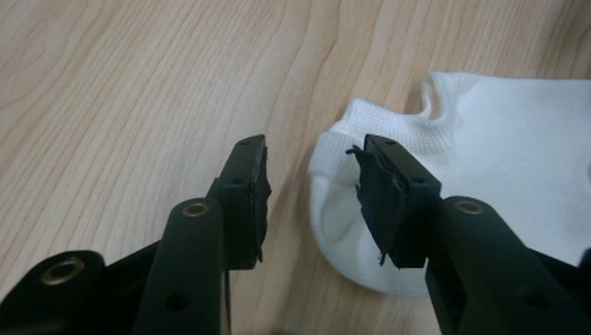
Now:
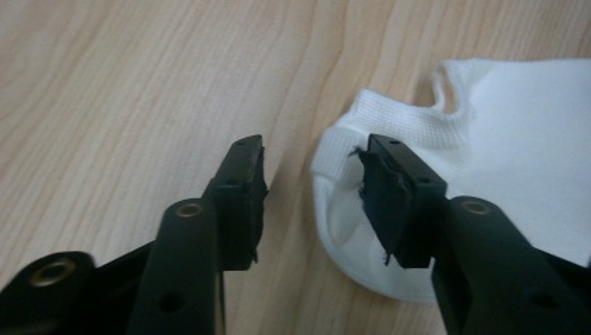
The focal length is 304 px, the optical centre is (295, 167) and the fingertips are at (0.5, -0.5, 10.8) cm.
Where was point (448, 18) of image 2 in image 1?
[427, 30]
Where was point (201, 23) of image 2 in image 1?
[207, 14]
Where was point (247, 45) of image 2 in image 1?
[249, 35]
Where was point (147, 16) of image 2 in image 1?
[156, 7]
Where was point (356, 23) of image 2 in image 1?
[349, 15]
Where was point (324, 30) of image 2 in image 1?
[320, 22]
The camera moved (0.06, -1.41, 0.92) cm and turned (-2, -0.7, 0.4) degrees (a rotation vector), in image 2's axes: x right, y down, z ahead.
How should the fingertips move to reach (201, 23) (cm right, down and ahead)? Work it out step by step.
Match in image 1: (207, 14)
Lens distortion: small
Without the rotation = (207, 14) rotated by (2, 0.7, -0.4) degrees = (208, 2)
Shift in y = 2 - 23 = -21 px
Pixels from centre = 2 - 167 = -165 px
Depth = (focal length * move down - pixels from centre * move ahead) / shift = (304 * (-1.41) - (-165) * 0.92) / (-21) = (-428.64 - (-151.8)) / (-21) = -276.84 / (-21) = 13.2 cm
Right of the camera = (x - centre x) * depth / focal length = (201 - 295) * 13.2 / 304 = -4.1 cm
Down from the camera = (y - centre y) * depth / focal length = (23 - 167) * 13.2 / 304 = -6.3 cm
Offset = (right, down, depth) - fingertips = (-4.1, -6.3, 13.2) - (0.5, -0.5, 10.8) = (-4.6, -5.8, 2.4) cm
Would closing now pinch that exact spot? no
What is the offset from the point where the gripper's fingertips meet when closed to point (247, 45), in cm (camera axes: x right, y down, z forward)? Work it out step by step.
Match in image 1: (249, 35)
Lens distortion: small
Without the rotation = (249, 35) rotated by (2, 0.7, -0.4) degrees = (251, 23)
Shift in y = 23 - 45 = -22 px
Pixels from centre = 23 - 167 = -144 px
Depth = (focal length * move down - pixels from centre * move ahead) / shift = (304 * (-1.41) - (-144) * 0.92) / (-22) = (-428.64 - (-132.48)) / (-22) = -296.16 / (-22) = 13.5 cm
Right of the camera = (x - centre x) * depth / focal length = (247 - 295) * 13.5 / 304 = -2.1 cm
Down from the camera = (y - centre y) * depth / focal length = (45 - 167) * 13.5 / 304 = -5.4 cm
Offset = (right, down, depth) - fingertips = (-2.1, -5.4, 13.5) - (0.5, -0.5, 10.8) = (-2.6, -4.9, 2.7) cm
Would closing now pinch that exact spot? no
